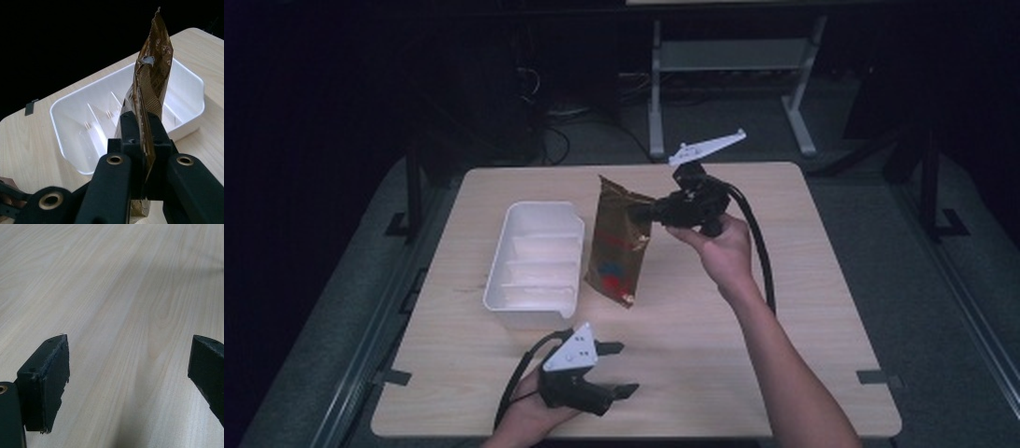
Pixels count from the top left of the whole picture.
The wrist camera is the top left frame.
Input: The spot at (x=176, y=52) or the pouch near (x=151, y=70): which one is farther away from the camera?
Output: Measured from the camera, the farther of the spot at (x=176, y=52) and the pouch near (x=151, y=70) is the spot at (x=176, y=52).
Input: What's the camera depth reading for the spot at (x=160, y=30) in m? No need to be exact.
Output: From the lens, the spot at (x=160, y=30) is about 0.10 meters away.
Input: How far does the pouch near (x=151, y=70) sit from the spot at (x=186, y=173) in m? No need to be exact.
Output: The estimated distance from the pouch near (x=151, y=70) to the spot at (x=186, y=173) is 0.06 meters.
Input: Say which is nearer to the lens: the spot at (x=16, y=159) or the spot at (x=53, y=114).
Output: Comparing how far the spot at (x=16, y=159) and the spot at (x=53, y=114) are from the camera, the nearer is the spot at (x=53, y=114).
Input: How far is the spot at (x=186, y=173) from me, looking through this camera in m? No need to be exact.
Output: The depth of the spot at (x=186, y=173) is 0.06 meters.
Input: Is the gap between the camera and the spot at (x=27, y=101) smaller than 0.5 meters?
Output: No.
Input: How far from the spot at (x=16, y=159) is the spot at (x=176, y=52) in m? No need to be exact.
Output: In the real scene, the spot at (x=176, y=52) and the spot at (x=16, y=159) are separated by 0.46 meters, point to point.
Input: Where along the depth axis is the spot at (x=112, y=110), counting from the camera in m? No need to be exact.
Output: From the lens, the spot at (x=112, y=110) is about 0.42 meters away.
